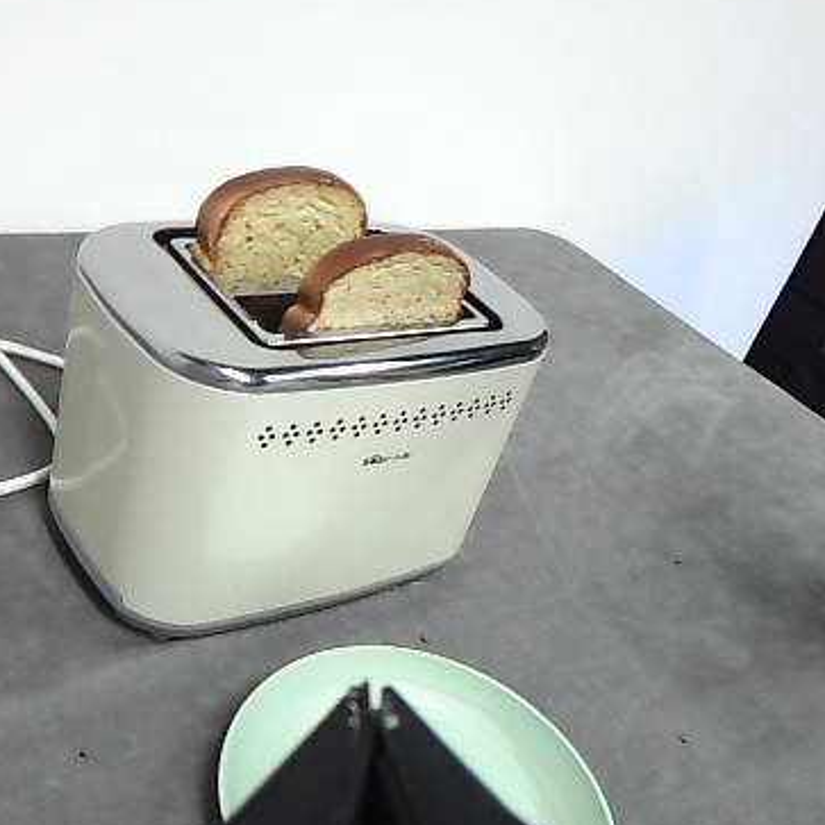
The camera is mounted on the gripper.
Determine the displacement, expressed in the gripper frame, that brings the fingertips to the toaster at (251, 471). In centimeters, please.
Move 5.7cm left, 8.2cm down and 35.1cm forward.

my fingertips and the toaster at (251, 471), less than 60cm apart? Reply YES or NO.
YES

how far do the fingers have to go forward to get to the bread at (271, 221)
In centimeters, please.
Estimated 43.9cm.

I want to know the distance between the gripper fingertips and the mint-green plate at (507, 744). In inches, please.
17.3in away.

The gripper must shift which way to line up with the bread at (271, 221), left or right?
Confirmed: left.

